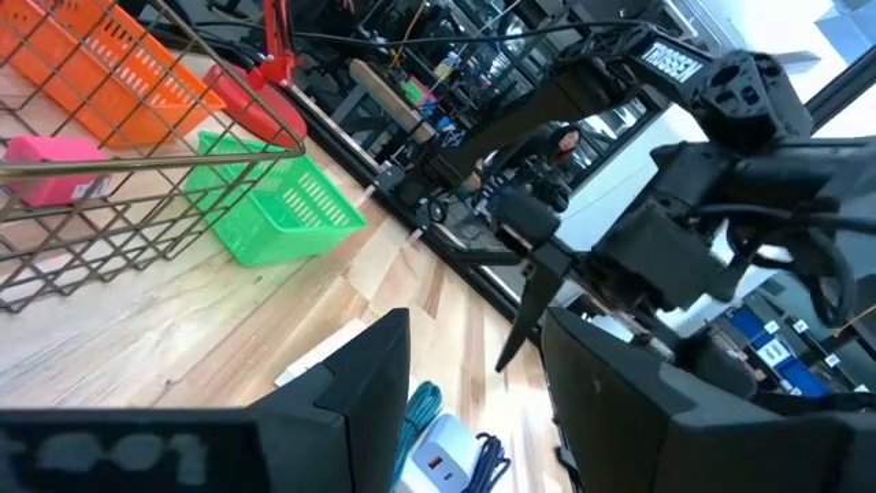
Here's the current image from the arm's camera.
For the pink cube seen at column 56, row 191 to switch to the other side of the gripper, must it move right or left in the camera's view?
right

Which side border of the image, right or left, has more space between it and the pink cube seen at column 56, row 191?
right

